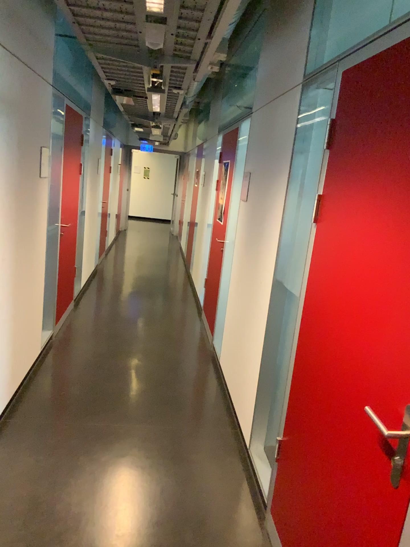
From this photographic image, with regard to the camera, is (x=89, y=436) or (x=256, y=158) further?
(x=256, y=158)

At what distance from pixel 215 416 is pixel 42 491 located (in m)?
1.27

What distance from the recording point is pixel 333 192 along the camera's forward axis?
1795mm

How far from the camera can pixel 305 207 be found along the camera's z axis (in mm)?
2408

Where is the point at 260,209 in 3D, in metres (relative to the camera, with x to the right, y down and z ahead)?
(0.38, -0.40, 3.11)

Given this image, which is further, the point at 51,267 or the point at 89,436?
the point at 51,267

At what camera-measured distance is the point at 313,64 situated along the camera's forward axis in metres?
2.31

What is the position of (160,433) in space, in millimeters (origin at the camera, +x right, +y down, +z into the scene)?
(-279, 1054, 2883)

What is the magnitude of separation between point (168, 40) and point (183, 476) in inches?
92.9

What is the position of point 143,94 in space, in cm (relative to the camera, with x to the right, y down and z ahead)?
(-54, -155, 405)

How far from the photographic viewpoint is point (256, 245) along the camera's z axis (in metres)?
3.21

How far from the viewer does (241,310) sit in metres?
3.31

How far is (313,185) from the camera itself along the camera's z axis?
2.31 meters

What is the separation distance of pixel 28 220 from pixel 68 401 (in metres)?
1.27

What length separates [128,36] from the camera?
2424 millimetres

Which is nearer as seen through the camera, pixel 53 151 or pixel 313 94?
pixel 313 94

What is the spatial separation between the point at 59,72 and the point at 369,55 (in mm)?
2530

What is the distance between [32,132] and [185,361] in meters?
2.26

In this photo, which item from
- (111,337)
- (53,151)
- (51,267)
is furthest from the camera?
(111,337)

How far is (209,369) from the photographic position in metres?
3.92

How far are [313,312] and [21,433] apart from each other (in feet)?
6.34

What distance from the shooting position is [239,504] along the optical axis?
7.63 feet

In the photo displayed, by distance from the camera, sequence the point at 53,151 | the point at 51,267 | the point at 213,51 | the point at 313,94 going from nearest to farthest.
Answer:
the point at 313,94 < the point at 213,51 < the point at 53,151 < the point at 51,267
